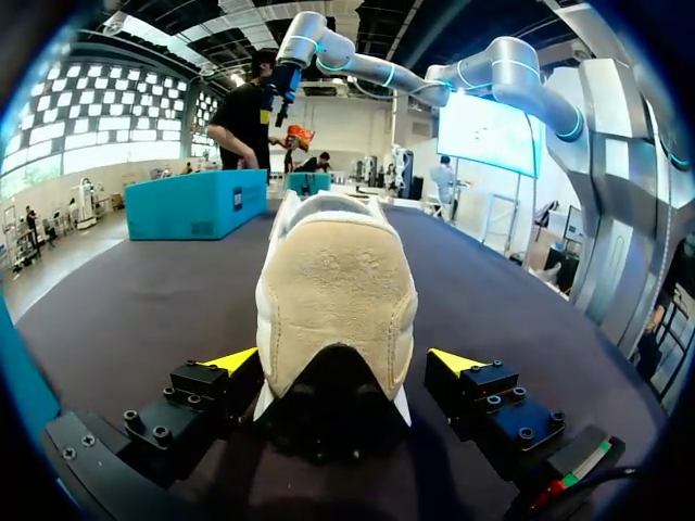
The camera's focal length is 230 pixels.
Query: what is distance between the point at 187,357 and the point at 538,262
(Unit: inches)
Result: 125.4 inches
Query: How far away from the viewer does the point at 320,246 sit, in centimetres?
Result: 7.2 centimetres
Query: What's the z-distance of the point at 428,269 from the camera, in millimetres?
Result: 349 millimetres
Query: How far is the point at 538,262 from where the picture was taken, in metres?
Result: 2.105 metres
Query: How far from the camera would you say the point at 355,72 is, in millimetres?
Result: 544 millimetres
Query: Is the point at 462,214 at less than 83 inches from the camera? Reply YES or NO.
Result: NO
